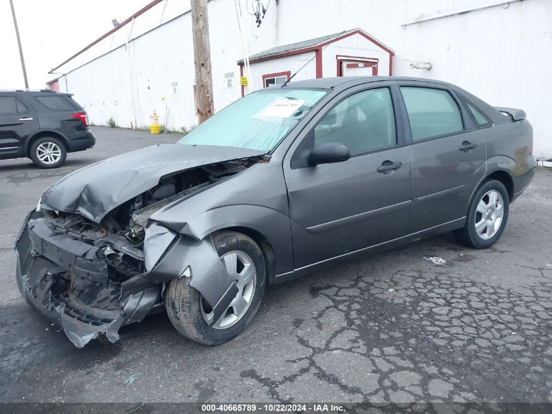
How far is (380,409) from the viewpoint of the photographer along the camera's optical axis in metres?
2.25

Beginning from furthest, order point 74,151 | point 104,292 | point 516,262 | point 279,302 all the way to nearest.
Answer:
point 74,151
point 516,262
point 279,302
point 104,292

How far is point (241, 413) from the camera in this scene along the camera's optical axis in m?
2.26

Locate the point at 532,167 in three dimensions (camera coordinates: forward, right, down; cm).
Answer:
(466, 265, -41)

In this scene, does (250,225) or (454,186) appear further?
(454,186)

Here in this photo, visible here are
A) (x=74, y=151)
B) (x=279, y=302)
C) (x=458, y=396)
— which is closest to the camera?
(x=458, y=396)

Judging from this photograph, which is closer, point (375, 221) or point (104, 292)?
point (104, 292)

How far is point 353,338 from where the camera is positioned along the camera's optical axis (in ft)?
9.50

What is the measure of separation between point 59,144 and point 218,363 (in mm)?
9281

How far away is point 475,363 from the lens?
2609 mm

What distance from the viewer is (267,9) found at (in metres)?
14.6

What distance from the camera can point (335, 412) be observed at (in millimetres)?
2246

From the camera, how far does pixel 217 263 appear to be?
265 centimetres

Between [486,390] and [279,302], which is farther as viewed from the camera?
[279,302]

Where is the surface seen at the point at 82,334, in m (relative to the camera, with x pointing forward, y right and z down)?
(2.59, -1.11, 0.73)

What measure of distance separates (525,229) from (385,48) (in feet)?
22.5

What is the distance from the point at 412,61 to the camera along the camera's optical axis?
415 inches

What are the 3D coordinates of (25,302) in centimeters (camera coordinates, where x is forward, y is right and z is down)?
(352, -195, 74)

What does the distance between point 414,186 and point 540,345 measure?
1440mm

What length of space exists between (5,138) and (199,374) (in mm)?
9248

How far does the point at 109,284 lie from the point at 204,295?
0.62m

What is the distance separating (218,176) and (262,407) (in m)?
1.50

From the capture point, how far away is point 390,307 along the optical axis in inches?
130
